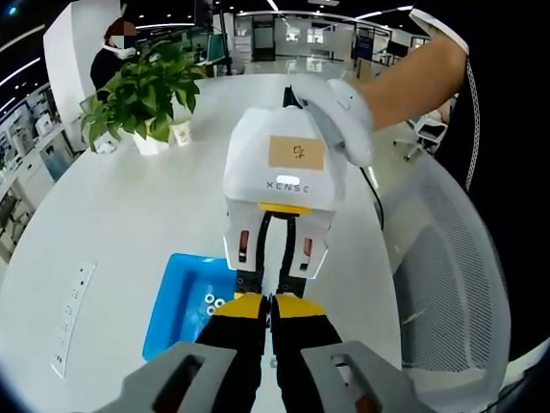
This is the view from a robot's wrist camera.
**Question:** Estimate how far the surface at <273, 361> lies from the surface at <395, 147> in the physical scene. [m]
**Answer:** 2.447m

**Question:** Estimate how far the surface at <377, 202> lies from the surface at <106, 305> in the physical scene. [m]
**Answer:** 0.584m

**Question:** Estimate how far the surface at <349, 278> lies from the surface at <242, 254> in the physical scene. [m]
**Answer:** 0.214m

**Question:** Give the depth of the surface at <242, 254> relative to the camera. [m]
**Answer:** 0.160m

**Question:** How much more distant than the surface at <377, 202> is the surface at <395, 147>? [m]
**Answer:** 1.594m

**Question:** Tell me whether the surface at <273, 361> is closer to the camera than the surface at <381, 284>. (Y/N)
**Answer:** Y

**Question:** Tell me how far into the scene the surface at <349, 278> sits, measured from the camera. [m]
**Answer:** 0.296m

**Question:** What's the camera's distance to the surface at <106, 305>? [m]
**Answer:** 0.234m

